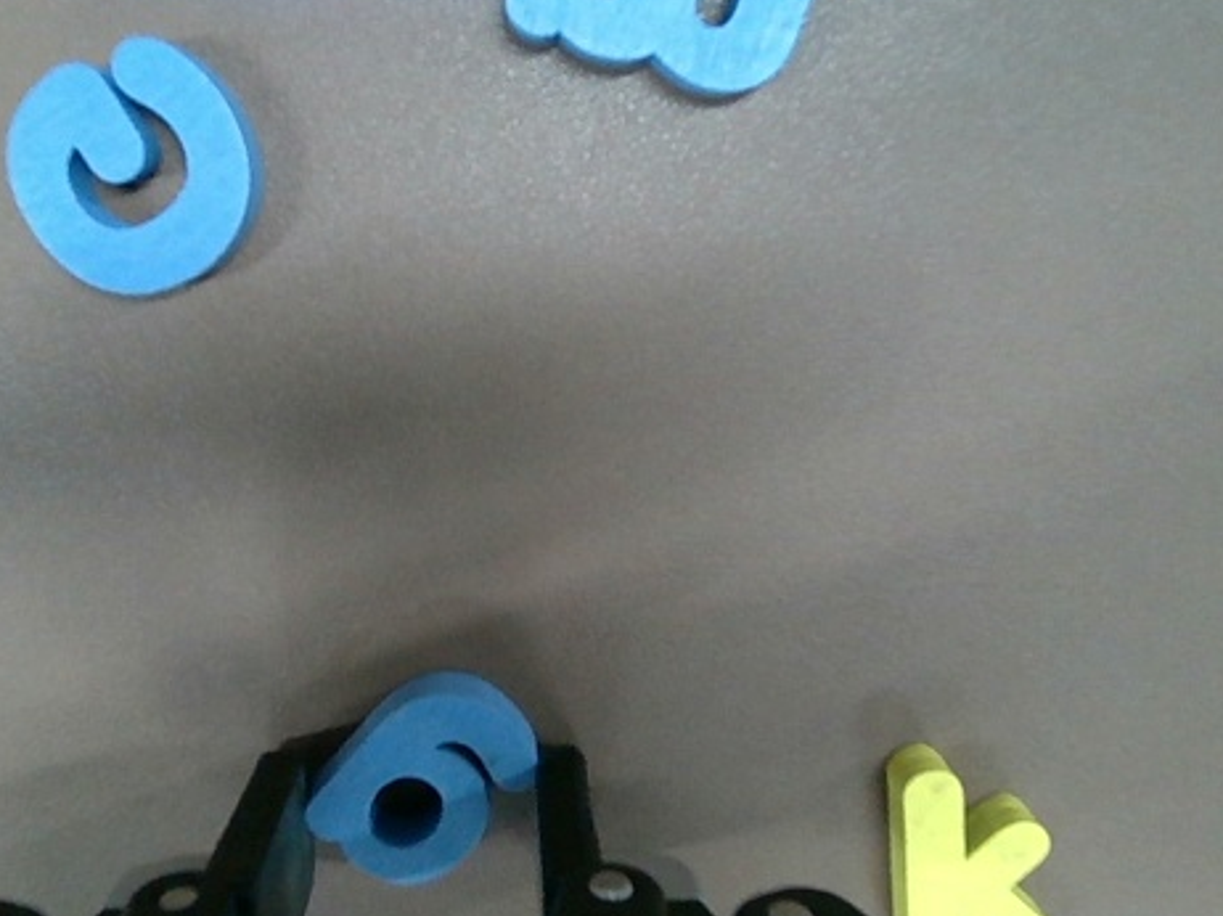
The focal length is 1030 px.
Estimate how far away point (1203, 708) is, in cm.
14.6
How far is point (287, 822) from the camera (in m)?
0.14
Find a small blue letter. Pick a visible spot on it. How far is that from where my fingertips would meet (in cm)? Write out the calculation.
Where the fingertips would meet: pixel (420, 803), depth: about 16.4 cm
Small blue letter: pixel (78, 123), depth: about 13.0 cm
Forward = object depth - fingertip depth = 13.0 - 16.4 = -3.4 cm
Right of the fingertips: about -4.1 cm
Down from the fingertips: about -9.9 cm
Straight-line distance = sqrt(forward^2 + right^2 + down^2) = sqrt((-3.4)^2 + (-4.1)^2 + (-9.9)^2) = 11.2 cm
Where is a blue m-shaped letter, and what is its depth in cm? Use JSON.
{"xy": [644, 22], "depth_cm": 12.5}
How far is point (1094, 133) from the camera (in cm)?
13.1
